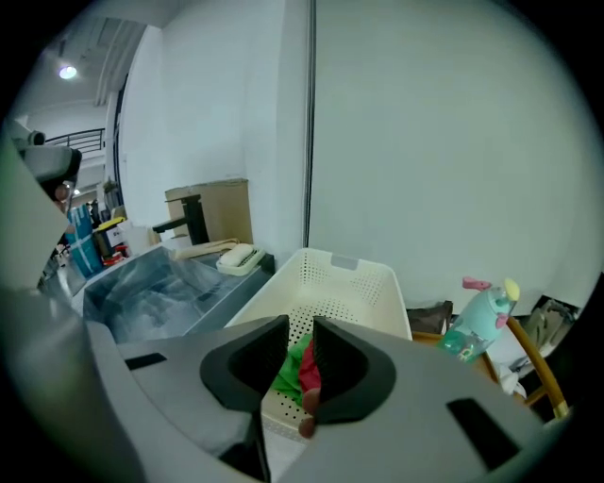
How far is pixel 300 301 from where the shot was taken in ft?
1.305

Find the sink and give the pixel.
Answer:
(142, 288)

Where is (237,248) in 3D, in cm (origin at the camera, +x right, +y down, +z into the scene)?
(-17.1, 1.2, 35.6)

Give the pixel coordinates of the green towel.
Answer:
(287, 373)

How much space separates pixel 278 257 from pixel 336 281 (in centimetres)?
18.7

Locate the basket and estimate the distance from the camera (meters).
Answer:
(345,274), 0.380 meters

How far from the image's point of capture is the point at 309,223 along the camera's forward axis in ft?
1.894

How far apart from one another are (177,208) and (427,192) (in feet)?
3.424

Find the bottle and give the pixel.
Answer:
(478, 325)

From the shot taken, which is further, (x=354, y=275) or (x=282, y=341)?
(x=354, y=275)

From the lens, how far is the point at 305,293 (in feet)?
1.378

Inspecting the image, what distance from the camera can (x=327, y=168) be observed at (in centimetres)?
47.0

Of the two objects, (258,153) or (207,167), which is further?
(207,167)

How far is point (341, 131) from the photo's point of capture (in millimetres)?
405

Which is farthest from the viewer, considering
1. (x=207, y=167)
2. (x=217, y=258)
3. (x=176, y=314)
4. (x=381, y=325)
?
(x=207, y=167)

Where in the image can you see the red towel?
(309, 373)

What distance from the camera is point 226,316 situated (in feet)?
0.781

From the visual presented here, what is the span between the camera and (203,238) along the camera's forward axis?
0.408 metres

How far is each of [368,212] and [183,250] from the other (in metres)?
0.627

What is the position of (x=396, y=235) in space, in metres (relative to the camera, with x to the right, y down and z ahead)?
(0.356, -0.033, 0.478)

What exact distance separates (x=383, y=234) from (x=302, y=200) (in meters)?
0.337

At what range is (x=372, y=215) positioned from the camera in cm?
48.4
